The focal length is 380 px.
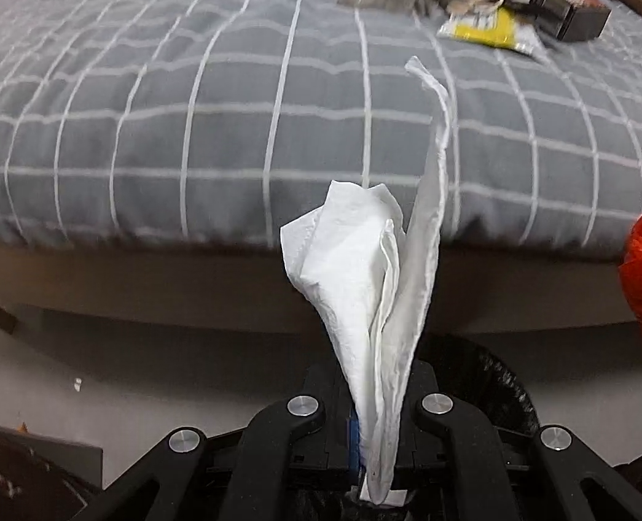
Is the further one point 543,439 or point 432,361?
point 432,361

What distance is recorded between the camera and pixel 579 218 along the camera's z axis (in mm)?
188

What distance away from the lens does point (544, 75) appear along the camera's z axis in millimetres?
205

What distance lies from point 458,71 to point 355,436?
8.41 inches

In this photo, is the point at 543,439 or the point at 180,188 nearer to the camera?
the point at 543,439

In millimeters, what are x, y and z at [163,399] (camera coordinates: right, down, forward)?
(-287, 248, 604)

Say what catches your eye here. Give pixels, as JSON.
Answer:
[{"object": "white tissue", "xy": [370, 283]}]

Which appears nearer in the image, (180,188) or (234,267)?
(180,188)

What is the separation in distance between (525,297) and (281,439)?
31.3 cm

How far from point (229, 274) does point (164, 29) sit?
195 millimetres

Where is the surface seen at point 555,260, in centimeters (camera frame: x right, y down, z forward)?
(18.1, 0.2, 25.4)

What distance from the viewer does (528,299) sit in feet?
1.039

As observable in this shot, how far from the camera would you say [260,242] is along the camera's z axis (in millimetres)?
207

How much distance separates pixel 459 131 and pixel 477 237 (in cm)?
5.9

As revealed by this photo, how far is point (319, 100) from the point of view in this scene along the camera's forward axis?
190 millimetres

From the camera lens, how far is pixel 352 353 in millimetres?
83

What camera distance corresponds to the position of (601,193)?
0.185 meters

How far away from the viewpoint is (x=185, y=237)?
8.16 inches
